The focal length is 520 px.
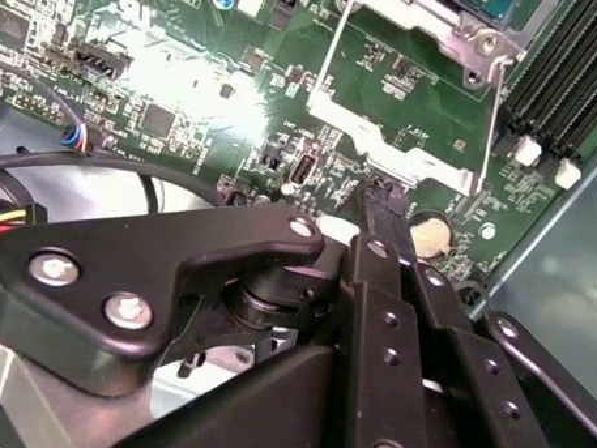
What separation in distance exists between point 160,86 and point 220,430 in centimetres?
16.5

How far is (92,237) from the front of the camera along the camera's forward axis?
83 millimetres

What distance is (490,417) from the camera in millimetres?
78

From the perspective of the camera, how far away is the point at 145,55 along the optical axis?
198 millimetres

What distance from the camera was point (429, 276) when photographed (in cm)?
12.6

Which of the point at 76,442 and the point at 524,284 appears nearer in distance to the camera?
the point at 76,442

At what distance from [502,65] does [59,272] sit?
17.3cm

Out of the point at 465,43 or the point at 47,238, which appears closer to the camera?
the point at 47,238

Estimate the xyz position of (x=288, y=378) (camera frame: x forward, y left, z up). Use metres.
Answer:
(0.078, 0.002, -0.023)

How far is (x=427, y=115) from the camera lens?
0.20 metres

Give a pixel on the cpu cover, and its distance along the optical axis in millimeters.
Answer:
(456,12), 183 millimeters

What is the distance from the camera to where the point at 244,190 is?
22.2 cm

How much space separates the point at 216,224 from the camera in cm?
10.3

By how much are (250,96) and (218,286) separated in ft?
0.38

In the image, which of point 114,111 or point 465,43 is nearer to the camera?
point 465,43

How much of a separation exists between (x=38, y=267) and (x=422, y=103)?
0.16 metres

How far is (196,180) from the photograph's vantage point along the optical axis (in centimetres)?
21.2

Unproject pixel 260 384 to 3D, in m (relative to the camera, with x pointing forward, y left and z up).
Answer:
(0.074, 0.005, -0.023)

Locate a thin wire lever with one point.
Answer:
(333,45)
